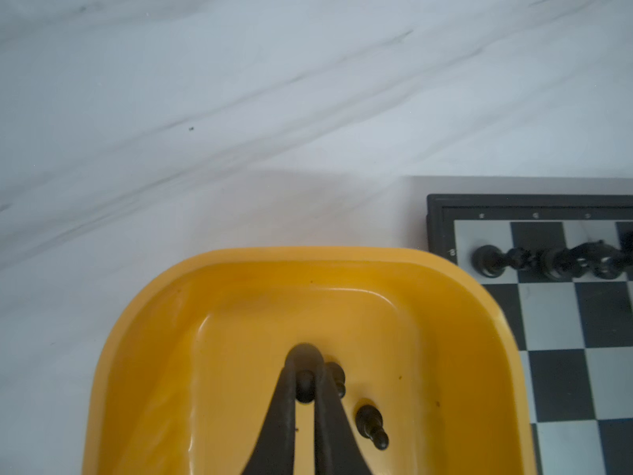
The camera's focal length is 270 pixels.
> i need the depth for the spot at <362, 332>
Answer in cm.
around 16.5 cm
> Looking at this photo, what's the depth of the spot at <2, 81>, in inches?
around 6.5 in
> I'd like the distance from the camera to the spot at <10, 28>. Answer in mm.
around 170 mm
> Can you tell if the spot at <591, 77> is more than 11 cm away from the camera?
yep
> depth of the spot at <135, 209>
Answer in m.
around 0.164 m
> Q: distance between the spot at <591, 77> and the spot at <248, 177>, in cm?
around 27.8 cm
